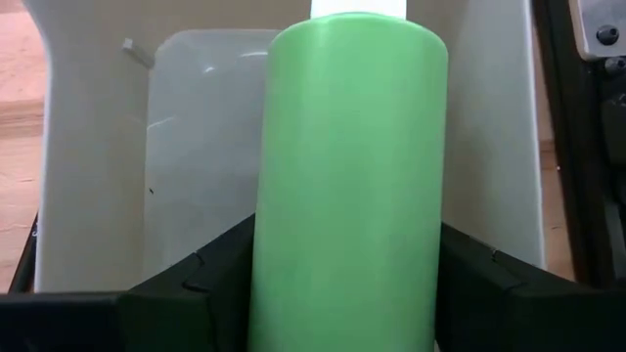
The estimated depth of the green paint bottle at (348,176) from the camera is 7 cm.
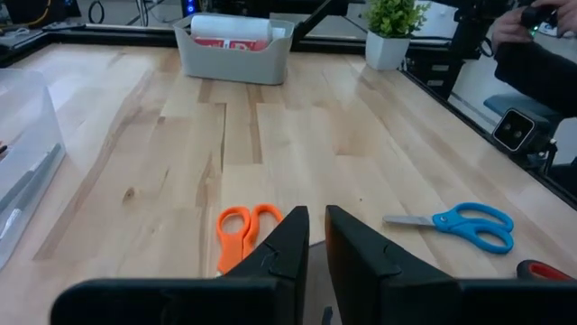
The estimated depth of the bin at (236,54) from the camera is 48 cm.
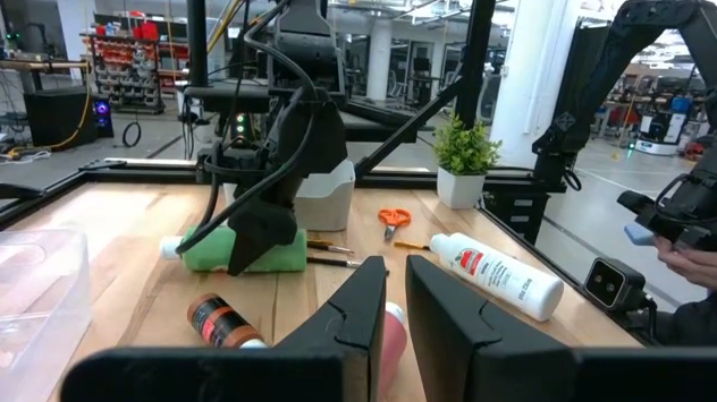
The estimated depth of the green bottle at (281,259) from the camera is 41 cm.
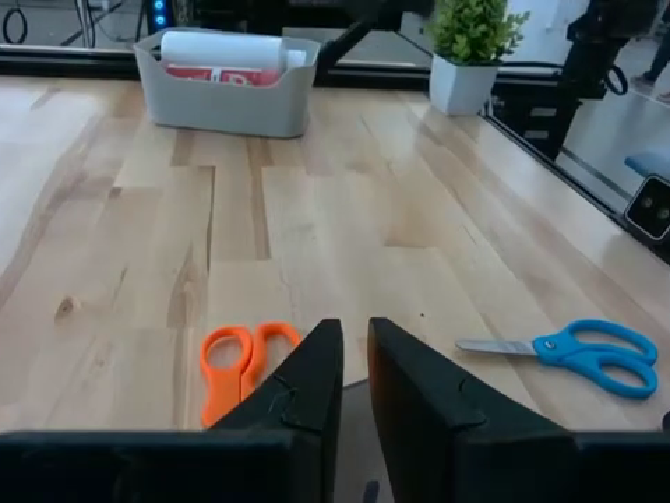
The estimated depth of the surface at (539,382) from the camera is 25 cm.
